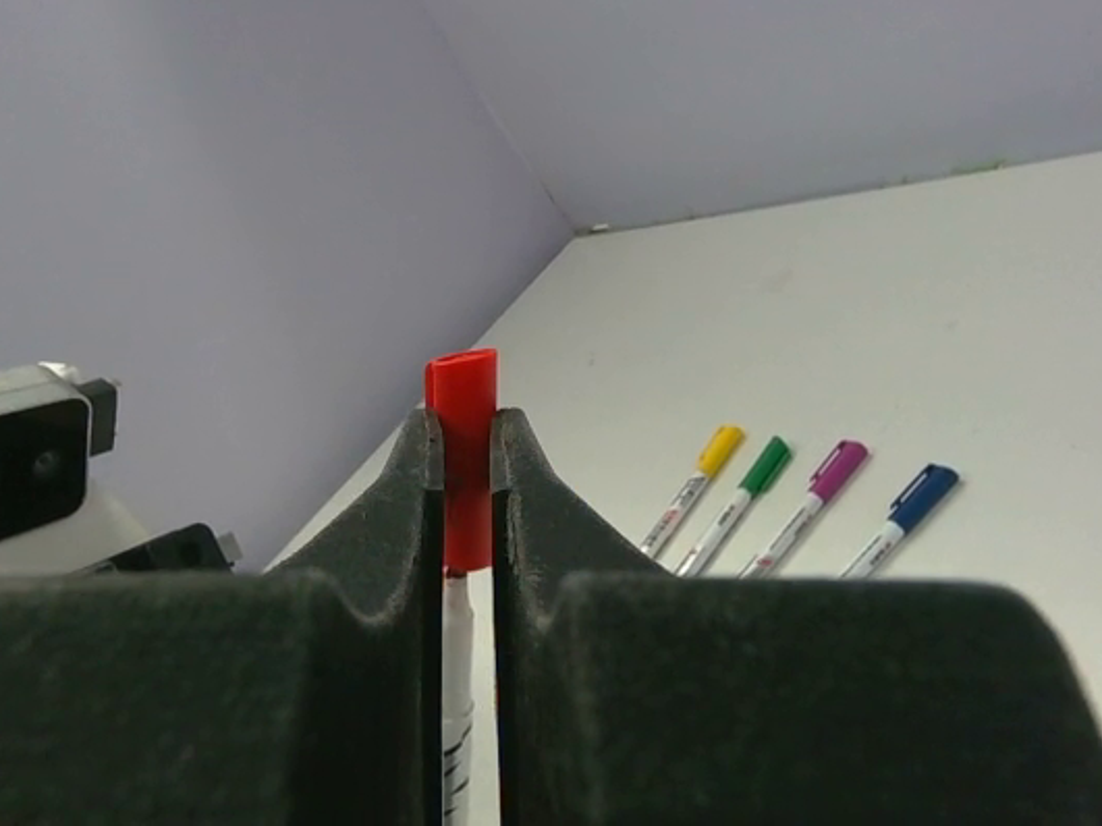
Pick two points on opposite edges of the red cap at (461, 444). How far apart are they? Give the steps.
Real size ≈ 3.6 cm
Edge pixels: (461, 353), (461, 569)
Apparent size = 569 - 353 = 216 px
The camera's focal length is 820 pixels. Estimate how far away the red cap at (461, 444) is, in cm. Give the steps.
Depth = focal length · real size / apparent size = 820 · 3.6 / 216 = 13.7 cm
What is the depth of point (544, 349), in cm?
82.3
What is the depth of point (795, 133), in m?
0.736
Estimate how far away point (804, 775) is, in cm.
3.0
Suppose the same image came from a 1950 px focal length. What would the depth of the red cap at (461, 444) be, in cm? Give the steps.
Depth = focal length · real size / apparent size = 1950 · 3.6 / 216 = 32.5 cm
